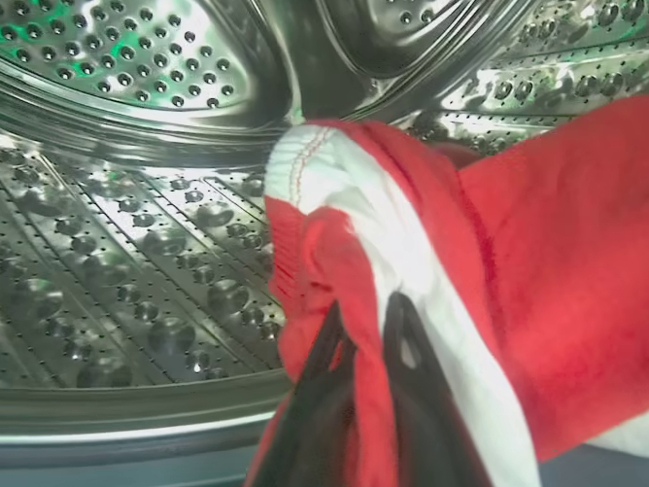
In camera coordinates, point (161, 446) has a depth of 184 millimetres.
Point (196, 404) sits 196 millimetres from the camera.
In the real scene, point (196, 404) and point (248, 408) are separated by 25 millimetres, point to point.
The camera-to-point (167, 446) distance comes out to 183 millimetres.
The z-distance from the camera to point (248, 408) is 186 millimetres.
